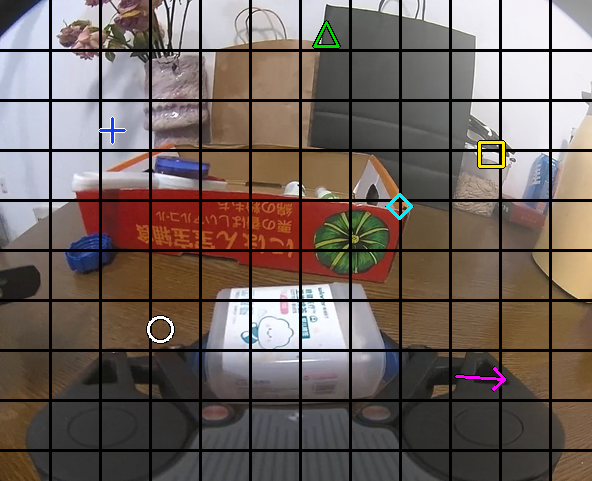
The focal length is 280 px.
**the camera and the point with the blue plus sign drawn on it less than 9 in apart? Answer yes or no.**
no

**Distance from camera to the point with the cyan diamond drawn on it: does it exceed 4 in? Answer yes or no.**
yes

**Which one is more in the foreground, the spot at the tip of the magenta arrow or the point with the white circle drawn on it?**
the spot at the tip of the magenta arrow

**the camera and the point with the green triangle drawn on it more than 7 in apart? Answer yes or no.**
yes

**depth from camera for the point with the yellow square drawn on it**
13.7 in

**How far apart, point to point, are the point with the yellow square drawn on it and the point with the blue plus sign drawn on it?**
34.1 in

